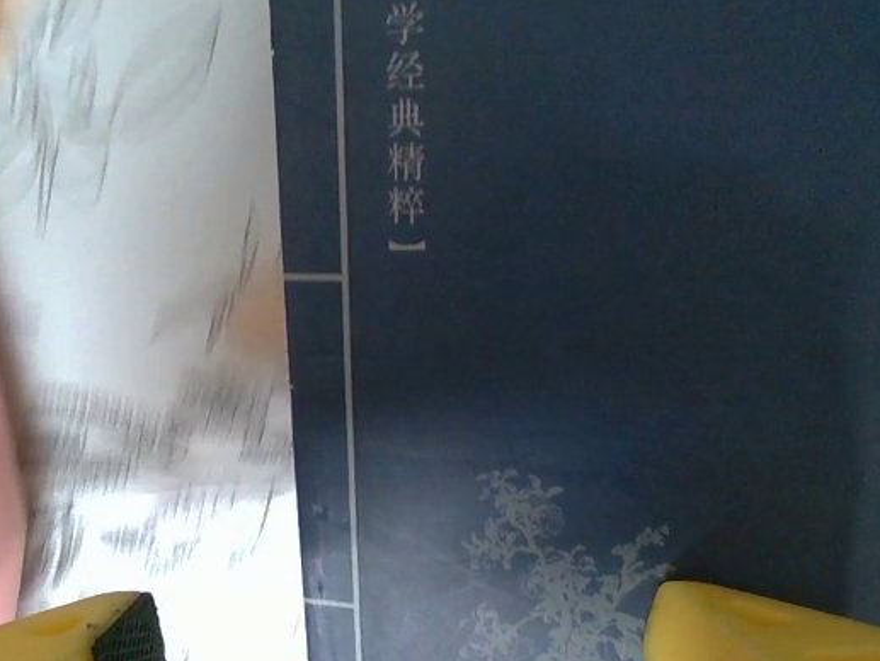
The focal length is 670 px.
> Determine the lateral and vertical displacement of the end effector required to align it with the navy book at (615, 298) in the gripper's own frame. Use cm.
right: 2.6 cm; up: 4.5 cm
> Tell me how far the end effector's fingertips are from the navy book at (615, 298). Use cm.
5.2 cm
